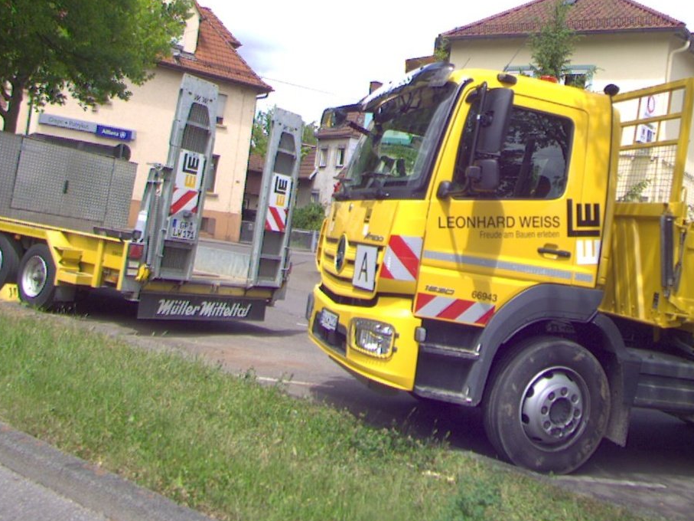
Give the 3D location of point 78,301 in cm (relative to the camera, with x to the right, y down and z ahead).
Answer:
(-360, 51, 1091)

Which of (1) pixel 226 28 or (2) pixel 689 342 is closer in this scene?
(2) pixel 689 342

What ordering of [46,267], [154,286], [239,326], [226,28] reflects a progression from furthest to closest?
[226,28] > [239,326] > [46,267] > [154,286]

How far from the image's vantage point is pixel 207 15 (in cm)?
4240

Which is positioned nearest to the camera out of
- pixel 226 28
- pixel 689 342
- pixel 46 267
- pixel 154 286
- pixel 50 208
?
pixel 689 342

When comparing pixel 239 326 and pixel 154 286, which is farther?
pixel 239 326

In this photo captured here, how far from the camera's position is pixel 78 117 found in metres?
35.0

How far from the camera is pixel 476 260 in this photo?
16.4 feet

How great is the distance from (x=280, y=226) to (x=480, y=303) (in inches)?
208

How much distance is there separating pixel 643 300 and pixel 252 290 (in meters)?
5.40

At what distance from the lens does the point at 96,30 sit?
14.3 metres

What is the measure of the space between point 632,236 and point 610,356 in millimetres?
1052

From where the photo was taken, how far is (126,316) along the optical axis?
10.2m

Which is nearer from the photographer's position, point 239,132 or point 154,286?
point 154,286

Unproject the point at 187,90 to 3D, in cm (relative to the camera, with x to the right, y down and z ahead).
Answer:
(-756, -793, 3752)

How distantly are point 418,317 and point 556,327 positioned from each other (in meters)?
1.59

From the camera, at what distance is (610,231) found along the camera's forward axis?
538cm

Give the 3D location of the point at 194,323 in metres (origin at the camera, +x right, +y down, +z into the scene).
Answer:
(-1.97, 0.79, 10.40)

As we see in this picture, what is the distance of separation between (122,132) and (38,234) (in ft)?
90.3

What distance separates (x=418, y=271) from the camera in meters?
4.91

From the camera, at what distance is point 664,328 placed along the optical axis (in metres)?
5.47

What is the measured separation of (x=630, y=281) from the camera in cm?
593

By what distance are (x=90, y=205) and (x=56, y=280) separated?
125 inches
